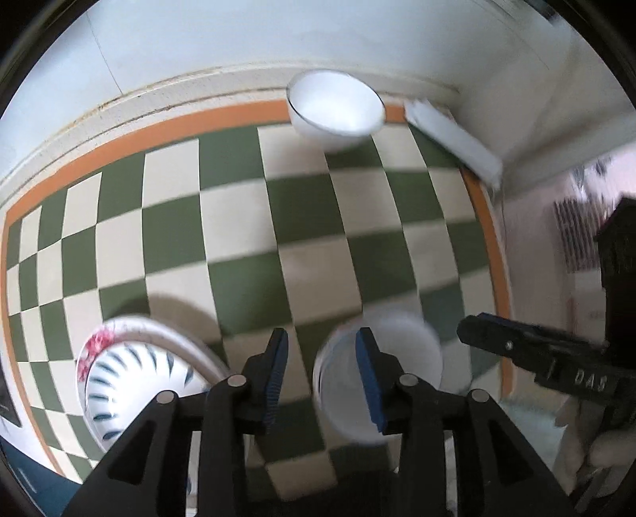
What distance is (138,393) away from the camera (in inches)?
7.39

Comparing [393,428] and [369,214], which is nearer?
[393,428]

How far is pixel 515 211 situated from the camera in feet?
1.213

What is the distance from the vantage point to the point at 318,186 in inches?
10.96

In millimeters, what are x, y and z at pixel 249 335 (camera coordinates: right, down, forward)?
(-76, 70, 245)

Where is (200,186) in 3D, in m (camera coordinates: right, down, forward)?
(-0.139, -0.096, 0.248)

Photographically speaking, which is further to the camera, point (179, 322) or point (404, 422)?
point (179, 322)

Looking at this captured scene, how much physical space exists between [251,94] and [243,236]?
0.701 feet

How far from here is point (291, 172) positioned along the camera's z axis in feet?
0.896

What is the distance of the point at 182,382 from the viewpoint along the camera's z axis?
0.199 metres

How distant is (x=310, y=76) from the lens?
0.228 metres

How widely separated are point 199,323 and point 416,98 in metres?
0.478

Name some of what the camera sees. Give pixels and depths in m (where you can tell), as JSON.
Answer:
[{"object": "white box", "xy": [453, 139], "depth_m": 0.315}, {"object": "plain white bowl", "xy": [402, 358]}, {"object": "blue-striped bowl", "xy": [131, 382], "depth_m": 0.184}, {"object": "flowered plate", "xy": [95, 346]}]

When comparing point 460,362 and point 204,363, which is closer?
point 204,363

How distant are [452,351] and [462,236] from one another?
0.170 meters

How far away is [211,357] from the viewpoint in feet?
0.645

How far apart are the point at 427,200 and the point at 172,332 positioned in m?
0.345

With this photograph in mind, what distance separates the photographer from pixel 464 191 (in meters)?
0.333
